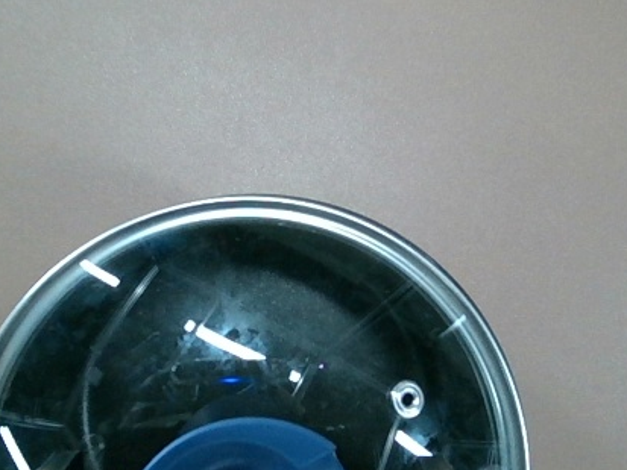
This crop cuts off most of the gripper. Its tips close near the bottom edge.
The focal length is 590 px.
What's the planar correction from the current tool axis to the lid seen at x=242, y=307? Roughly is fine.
0.01 meters to the left, 0.04 meters up
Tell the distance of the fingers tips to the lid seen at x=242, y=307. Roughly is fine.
0.06 meters
